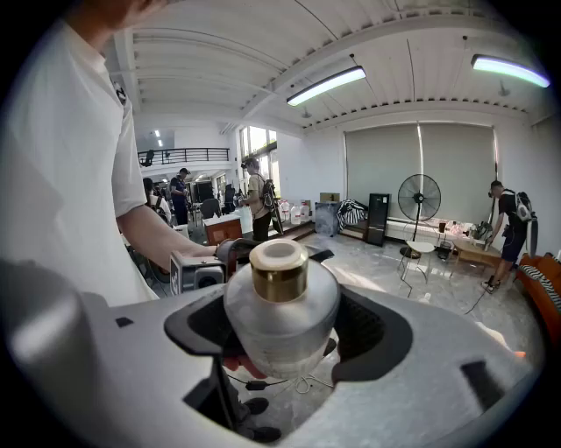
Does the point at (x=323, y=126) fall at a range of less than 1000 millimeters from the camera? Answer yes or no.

No.

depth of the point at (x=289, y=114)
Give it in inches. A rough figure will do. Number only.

105

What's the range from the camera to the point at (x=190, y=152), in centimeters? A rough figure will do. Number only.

648

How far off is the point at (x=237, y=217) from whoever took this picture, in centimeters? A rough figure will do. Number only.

240

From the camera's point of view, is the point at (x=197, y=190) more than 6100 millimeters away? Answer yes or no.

No.

